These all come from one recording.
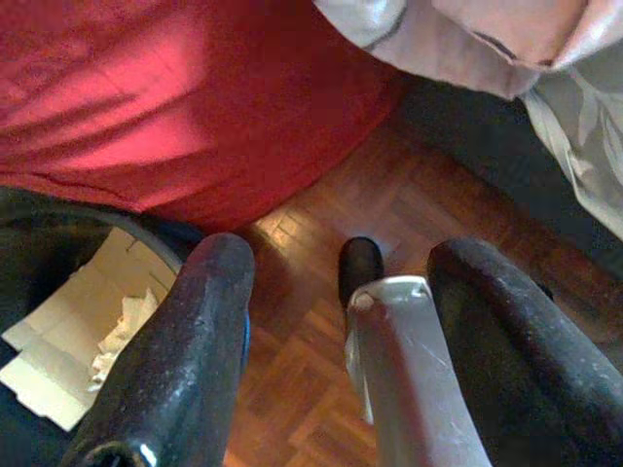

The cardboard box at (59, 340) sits 49 cm from the camera.
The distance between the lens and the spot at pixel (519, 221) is 62 cm.
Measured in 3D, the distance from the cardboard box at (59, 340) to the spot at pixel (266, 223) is 33 cm.
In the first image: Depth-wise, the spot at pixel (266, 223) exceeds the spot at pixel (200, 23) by 42 cm.
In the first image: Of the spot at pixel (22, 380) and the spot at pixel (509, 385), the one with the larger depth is the spot at pixel (22, 380).
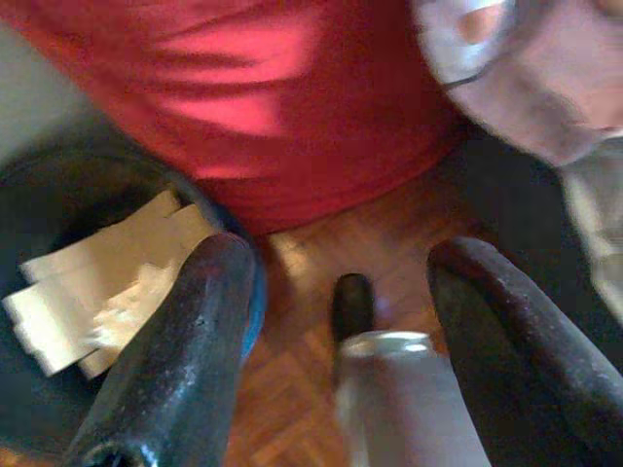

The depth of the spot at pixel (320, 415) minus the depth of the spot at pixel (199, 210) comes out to 20 cm.
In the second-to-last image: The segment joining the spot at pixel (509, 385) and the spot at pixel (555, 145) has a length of 39 cm.
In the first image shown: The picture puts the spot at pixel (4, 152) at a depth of 21 cm.
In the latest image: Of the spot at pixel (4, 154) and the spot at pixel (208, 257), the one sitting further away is the spot at pixel (4, 154).
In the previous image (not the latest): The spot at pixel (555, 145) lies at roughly 37 cm from the camera.
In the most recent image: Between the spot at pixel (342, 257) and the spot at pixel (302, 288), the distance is 8 cm.
